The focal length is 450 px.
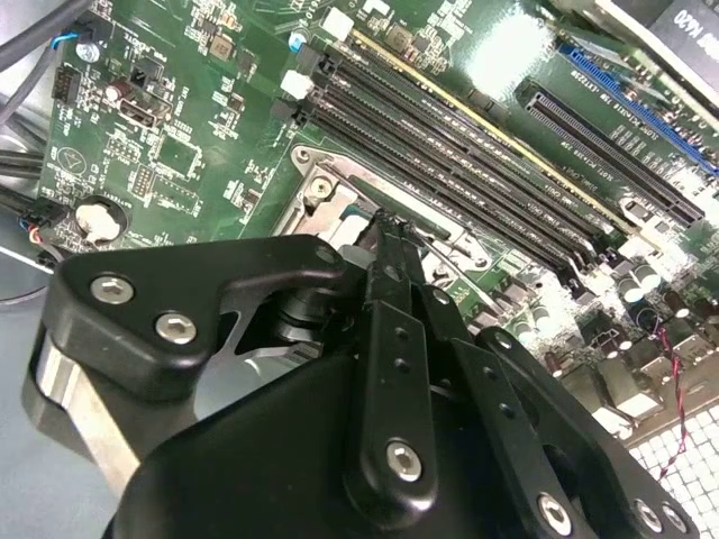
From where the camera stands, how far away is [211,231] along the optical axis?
20.8cm

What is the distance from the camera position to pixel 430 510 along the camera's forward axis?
64mm

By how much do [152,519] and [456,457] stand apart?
48mm

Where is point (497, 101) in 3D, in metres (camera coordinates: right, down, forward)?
(0.052, -0.062, 0.165)

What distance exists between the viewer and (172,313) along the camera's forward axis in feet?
0.238

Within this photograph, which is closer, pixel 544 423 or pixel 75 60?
pixel 544 423

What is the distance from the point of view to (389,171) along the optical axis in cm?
18.2

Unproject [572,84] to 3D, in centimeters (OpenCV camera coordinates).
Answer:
(7.8, -6.6, 15.9)

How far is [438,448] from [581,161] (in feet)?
0.473

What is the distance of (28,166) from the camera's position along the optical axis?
209 mm

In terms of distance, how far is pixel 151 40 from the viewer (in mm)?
161

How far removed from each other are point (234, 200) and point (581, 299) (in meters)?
0.158

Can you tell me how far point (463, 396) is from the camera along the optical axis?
8.7cm

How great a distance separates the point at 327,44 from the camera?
0.151 metres

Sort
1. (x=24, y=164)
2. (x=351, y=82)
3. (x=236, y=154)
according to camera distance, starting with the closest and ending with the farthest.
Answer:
(x=351, y=82), (x=236, y=154), (x=24, y=164)

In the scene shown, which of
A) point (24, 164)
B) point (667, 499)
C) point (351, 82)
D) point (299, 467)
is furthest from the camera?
point (24, 164)

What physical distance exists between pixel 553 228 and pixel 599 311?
0.059m

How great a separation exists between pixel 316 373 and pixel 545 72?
13.9cm

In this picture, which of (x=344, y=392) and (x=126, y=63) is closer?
(x=344, y=392)

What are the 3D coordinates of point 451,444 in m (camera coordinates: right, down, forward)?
(0.017, 0.031, 0.078)

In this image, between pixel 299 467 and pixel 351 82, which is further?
pixel 351 82

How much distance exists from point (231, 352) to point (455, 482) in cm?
5.1

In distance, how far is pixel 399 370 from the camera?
3.28 inches
